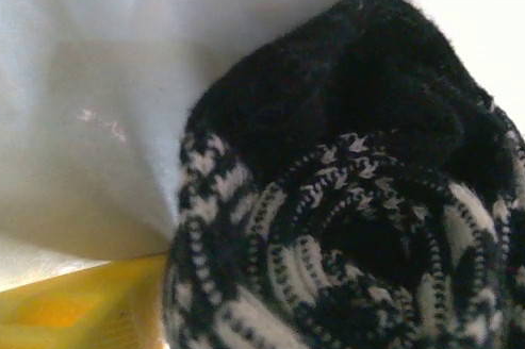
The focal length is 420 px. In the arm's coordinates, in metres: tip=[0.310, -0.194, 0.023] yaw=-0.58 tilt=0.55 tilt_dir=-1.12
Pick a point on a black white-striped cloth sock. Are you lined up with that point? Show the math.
Black white-striped cloth sock: pixel (364, 222)
Going straight down, the gripper lands at: (283, 234)
Gap right in the image ~ 0.007 m
Gap up in the image ~ 0.026 m
Image right, in the arm's axes = (cos(yaw), sin(yaw)) = (cos(-0.58), sin(-0.58)) = (0.836, -0.548)
Image up, in the arm's axes = (-sin(yaw), cos(yaw)) = (0.548, 0.836)
Move = gap right * image right + gap up * image up = 0.007 * (0.836, -0.548) + 0.026 * (0.548, 0.836) = (0.020, 0.018) m
Goal = tip + move = (0.310, -0.194) + (0.020, 0.018) = (0.330, -0.176) m
Distance to move = sqrt(0.020**2 + 0.018**2) = 0.027 m
Lined up (within 0.02 m)? 0.027 >= 0.02, so no
